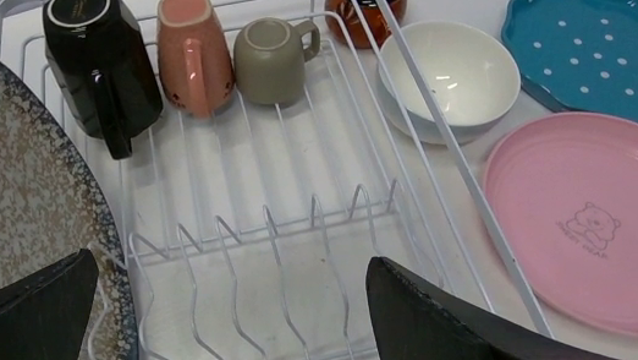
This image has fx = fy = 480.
Would swinging the camera left bring the pink mug at pixel 194,59 closer to the middle of the image?
yes
The white bowl at pixel 468,70 lands on which side, left or right, if the image is flipped side-to-side?
left
